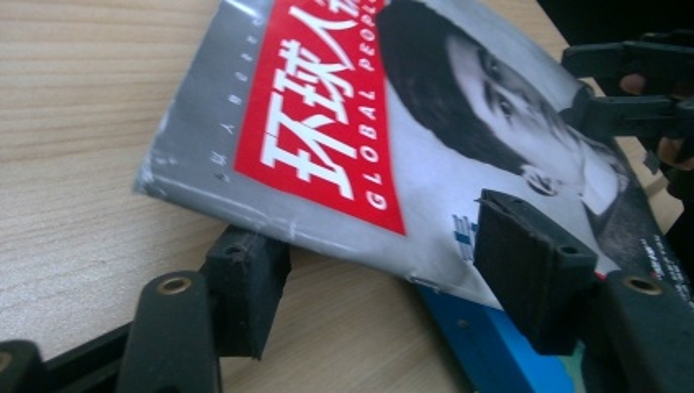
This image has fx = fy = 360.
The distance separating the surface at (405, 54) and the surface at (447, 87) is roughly 2.6 centimetres.
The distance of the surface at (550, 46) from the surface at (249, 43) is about 48.3 centimetres.
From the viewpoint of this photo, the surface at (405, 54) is 16.6 centimetres away.
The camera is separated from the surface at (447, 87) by 17.0 centimetres.
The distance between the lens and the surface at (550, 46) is 45.8 centimetres.
